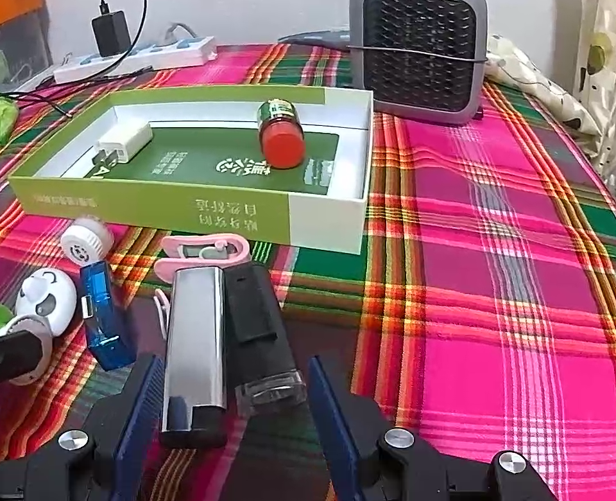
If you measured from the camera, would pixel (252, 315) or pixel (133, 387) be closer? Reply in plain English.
Closer: pixel (133, 387)

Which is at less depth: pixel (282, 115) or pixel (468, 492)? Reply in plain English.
That's pixel (468, 492).

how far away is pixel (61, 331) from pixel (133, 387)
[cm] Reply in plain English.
Estimated: 9.9 centimetres.

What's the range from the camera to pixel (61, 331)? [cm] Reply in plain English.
Looks like 15.9 centimetres.

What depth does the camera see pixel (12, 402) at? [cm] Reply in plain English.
Depth: 13.4 centimetres.

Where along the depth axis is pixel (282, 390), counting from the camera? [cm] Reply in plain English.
About 13.5 centimetres from the camera.

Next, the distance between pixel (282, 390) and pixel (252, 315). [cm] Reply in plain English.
Best guess: 3.3 centimetres.

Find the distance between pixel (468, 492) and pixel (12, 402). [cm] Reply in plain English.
Roughly 18.4 centimetres.

